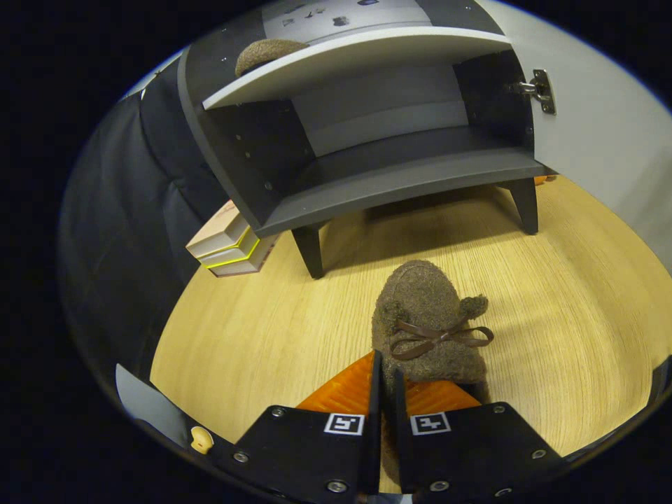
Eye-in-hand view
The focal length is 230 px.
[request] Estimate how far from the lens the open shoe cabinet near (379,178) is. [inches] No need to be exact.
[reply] Its depth is about 9 in.
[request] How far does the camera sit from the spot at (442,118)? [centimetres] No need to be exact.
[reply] It's 35 cm away.
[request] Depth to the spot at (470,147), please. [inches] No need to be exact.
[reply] Its depth is about 9 in.
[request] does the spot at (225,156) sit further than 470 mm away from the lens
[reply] No.
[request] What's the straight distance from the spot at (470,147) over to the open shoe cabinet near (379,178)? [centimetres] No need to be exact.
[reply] roughly 13 cm
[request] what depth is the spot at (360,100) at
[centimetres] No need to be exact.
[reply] It's about 35 cm away.
